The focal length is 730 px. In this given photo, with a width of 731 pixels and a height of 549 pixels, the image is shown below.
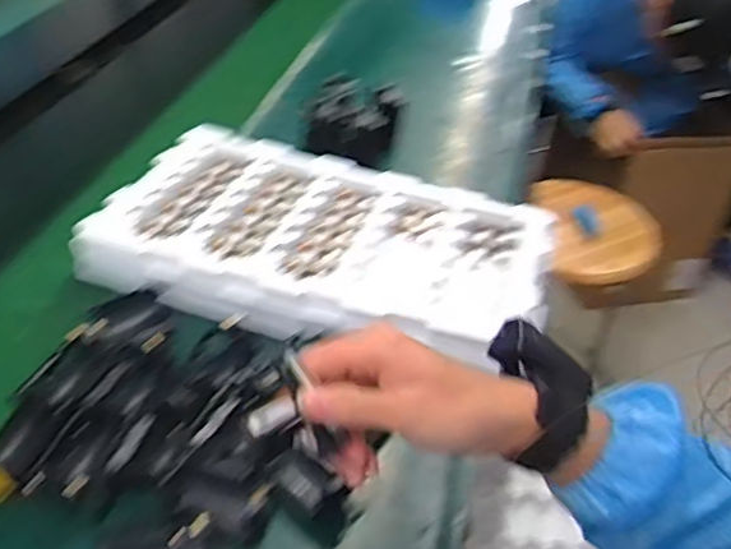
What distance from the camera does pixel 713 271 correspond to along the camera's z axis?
183.1cm

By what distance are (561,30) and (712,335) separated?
763mm

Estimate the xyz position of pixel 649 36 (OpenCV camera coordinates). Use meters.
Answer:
(0.567, -0.475, 1.458)

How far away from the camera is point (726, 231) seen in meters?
1.835

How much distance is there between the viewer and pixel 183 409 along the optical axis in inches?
21.66

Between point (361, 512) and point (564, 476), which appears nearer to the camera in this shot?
point (564, 476)

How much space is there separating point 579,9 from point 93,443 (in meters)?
1.375

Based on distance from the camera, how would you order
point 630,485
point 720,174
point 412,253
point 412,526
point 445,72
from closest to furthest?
1. point 630,485
2. point 412,526
3. point 412,253
4. point 445,72
5. point 720,174

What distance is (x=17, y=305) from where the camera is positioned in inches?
27.40

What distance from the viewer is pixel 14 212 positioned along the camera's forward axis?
1064 mm

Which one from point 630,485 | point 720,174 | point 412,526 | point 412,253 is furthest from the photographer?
point 720,174

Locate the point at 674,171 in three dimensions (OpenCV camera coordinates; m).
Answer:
(0.714, -0.238, 1.694)

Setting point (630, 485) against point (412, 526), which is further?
point (412, 526)

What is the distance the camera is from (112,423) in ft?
1.780

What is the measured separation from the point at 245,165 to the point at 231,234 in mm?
138

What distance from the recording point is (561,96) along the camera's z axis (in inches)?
63.70

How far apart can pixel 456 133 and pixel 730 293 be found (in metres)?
1.025

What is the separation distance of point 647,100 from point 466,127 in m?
0.698

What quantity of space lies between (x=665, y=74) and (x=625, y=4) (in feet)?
0.550

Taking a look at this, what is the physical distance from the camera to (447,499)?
52.6 cm

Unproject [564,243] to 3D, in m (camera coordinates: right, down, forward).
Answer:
(0.343, -0.054, 1.260)

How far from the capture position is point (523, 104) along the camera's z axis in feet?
3.429

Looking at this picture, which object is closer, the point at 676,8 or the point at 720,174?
the point at 676,8
